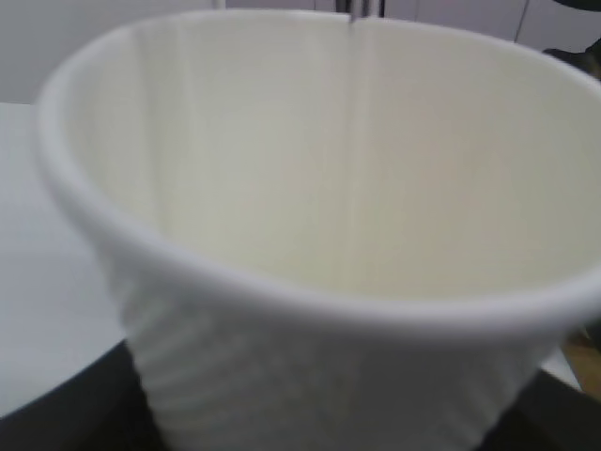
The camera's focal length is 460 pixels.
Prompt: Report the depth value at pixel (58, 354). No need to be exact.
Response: About 10 in.

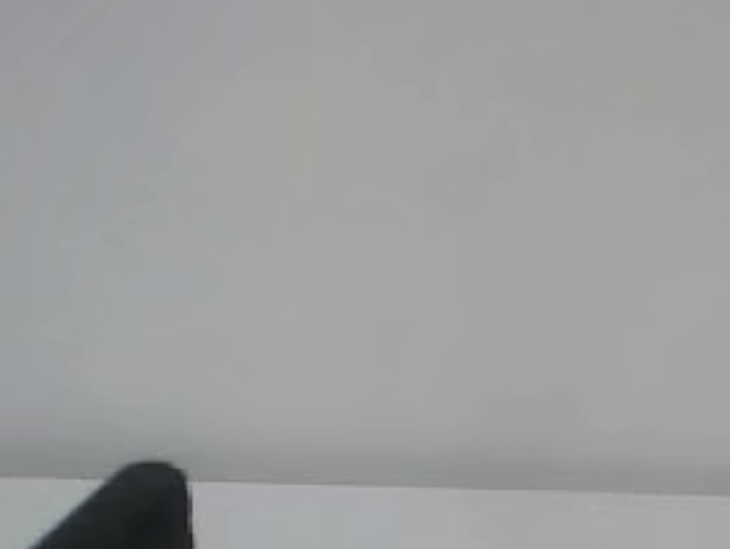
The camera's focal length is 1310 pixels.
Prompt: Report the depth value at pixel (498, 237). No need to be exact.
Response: About 20 in.

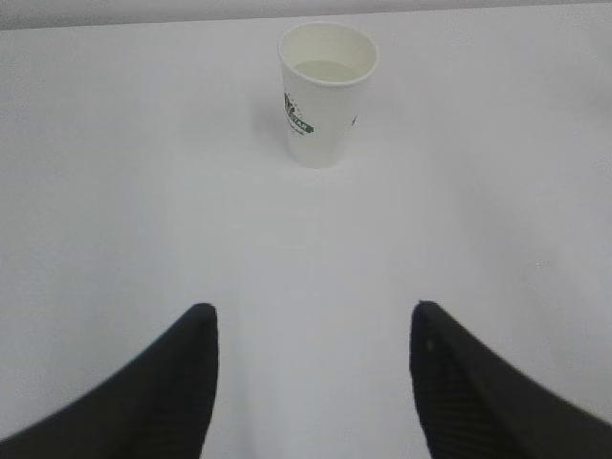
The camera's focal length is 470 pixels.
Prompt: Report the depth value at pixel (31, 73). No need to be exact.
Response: About 21 in.

